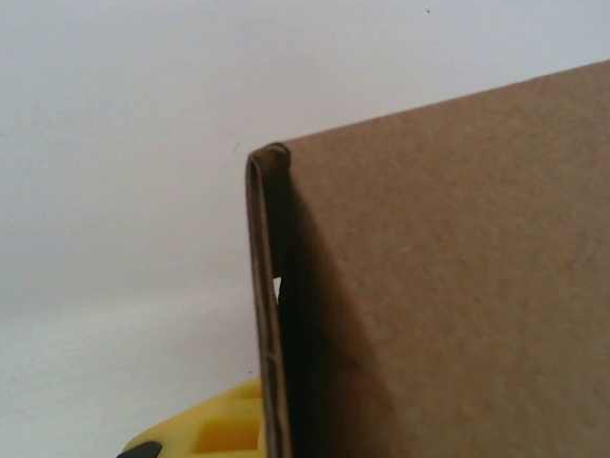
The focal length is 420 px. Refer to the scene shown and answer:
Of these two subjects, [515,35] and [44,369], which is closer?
[44,369]

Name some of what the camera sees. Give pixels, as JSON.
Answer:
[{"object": "paper box", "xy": [463, 300]}]

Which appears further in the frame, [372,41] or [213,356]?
[372,41]

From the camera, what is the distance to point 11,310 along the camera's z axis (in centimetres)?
18.3

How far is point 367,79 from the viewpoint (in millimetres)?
277

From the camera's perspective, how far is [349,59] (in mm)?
278

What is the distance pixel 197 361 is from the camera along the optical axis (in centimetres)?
19.9

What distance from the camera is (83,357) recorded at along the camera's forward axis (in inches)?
7.32

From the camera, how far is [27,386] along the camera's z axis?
0.177 m

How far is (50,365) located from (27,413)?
21 millimetres

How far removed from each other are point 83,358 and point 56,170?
0.093m

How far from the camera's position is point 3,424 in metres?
0.171

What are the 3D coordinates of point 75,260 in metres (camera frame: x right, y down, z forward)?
(-0.110, 0.015, 0.197)

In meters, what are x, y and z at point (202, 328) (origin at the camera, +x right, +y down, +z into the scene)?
(-0.050, 0.049, 0.204)

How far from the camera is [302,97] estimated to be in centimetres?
25.9

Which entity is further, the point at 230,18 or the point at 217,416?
the point at 230,18

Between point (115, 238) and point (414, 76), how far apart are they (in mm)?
219

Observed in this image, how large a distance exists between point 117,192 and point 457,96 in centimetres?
23.0
